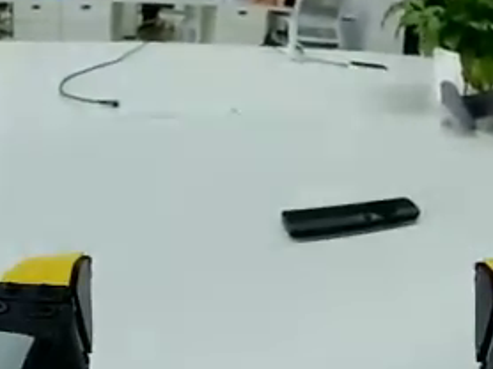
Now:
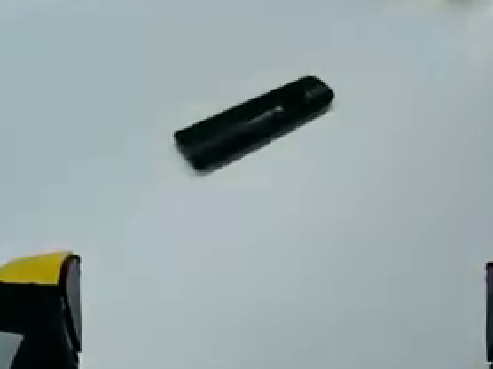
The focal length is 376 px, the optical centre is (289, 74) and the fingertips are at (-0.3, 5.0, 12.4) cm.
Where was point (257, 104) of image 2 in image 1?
[356, 207]
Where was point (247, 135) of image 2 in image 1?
[342, 226]
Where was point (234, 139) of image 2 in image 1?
[331, 227]
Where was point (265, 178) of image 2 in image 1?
[349, 262]
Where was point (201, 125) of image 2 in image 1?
[307, 211]
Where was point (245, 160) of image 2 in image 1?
[336, 244]
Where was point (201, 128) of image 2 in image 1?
[306, 213]
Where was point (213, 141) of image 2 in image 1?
[313, 224]
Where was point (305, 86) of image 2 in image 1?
[398, 204]
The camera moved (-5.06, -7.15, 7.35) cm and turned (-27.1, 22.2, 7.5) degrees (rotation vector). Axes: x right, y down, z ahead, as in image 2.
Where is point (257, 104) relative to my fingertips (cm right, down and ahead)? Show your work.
In image 1: (356, 207)
Lens distortion: too large to triangulate
Depth ≈ 31.9 cm
Right of the camera = (x - centre x) · depth / focal length = (257 - 289) · 31.9 / 376 = -2.7 cm
Down from the camera = (y - centre y) · depth / focal length = (104 - 74) · 31.9 / 376 = 2.5 cm
From the fingertips = (right, down, depth) - fingertips = (-2.7, 2.5, 31.9) - (-0.3, 5.0, 12.4) = (-2.4, -2.5, 19.5) cm
If I closed now, would that point be between the fingertips? no
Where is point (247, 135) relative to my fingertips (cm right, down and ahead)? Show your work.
In image 1: (342, 226)
Lens distortion: too large to triangulate
Depth ≈ 29.2 cm
Right of the camera = (x - centre x) · depth / focal length = (247 - 289) · 29.2 / 376 = -3.3 cm
Down from the camera = (y - centre y) · depth / focal length = (135 - 74) · 29.2 / 376 = 4.7 cm
From the fingertips = (right, down, depth) - fingertips = (-3.3, 4.7, 29.2) - (-0.3, 5.0, 12.4) = (-3.0, -0.3, 16.8) cm
If I closed now, would that point be between the fingertips? no
